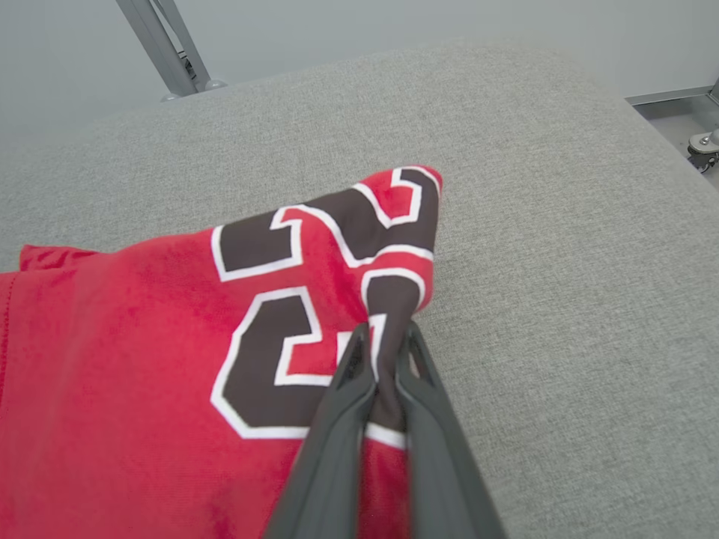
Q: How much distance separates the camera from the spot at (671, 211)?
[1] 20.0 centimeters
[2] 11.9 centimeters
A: [1]
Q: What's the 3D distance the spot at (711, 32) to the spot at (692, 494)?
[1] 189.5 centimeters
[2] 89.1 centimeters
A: [2]
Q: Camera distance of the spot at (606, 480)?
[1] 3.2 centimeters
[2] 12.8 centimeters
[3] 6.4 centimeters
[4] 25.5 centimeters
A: [2]
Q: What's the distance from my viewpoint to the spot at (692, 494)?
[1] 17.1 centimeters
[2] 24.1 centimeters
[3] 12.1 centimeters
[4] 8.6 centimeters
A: [3]
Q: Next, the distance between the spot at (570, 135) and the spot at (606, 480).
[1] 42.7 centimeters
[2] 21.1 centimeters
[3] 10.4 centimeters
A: [2]
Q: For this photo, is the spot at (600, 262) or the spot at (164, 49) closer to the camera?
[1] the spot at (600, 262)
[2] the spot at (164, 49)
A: [1]
